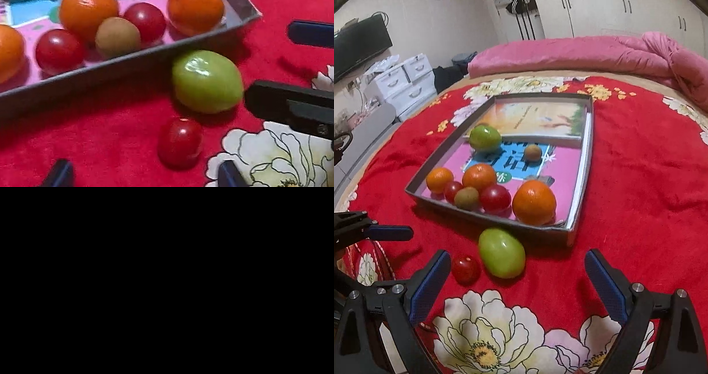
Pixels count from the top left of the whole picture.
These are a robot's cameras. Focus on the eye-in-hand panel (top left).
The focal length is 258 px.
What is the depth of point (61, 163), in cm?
10.8
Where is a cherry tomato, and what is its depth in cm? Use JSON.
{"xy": [180, 143], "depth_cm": 14.2}
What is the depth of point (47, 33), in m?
0.140
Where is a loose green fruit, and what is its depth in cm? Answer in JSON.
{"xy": [206, 81], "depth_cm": 14.9}
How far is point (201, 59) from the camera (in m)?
0.153
